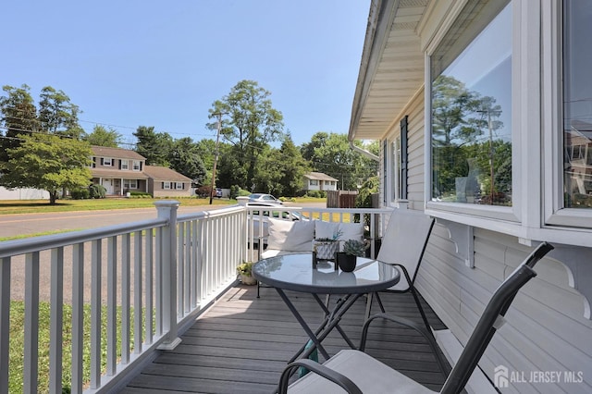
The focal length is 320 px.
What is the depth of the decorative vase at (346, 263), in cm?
215.2
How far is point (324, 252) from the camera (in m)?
2.34
